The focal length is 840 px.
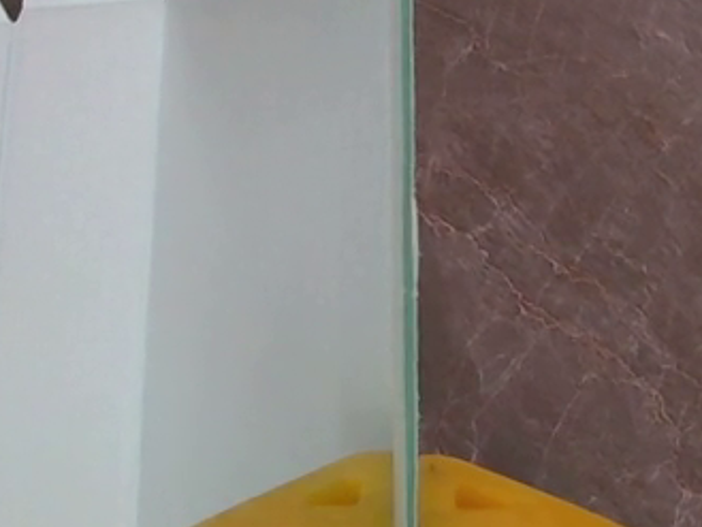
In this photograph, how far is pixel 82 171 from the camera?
0.208 metres

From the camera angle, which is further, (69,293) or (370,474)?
(69,293)

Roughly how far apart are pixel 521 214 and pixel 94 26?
148 millimetres

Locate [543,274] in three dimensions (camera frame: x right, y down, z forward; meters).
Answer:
(0.065, 0.003, 0.280)

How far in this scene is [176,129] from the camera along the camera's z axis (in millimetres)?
195

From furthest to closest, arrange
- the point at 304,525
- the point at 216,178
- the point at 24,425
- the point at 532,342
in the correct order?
1. the point at 532,342
2. the point at 24,425
3. the point at 216,178
4. the point at 304,525

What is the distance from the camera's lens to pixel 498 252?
0.276 metres

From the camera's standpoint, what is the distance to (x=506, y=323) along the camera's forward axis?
0.899 feet

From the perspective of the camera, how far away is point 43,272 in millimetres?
206

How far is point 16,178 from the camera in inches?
8.20

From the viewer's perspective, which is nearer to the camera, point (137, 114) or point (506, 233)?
point (137, 114)

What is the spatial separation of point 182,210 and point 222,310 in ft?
0.117

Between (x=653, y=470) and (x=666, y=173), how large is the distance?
0.344 feet

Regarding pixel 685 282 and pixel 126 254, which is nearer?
pixel 126 254

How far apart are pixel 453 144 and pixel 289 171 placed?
15.0cm

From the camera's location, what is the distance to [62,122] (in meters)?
0.209

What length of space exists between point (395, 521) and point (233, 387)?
0.262ft

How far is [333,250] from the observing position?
12.0cm

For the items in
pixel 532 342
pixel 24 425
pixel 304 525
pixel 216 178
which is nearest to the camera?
pixel 304 525

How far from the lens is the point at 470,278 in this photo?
10.73 inches

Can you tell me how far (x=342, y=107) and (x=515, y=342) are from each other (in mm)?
170

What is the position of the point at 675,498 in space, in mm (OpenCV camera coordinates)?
(110, 79, 282)

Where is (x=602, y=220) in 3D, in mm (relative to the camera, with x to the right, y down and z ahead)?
(89, -15, 288)
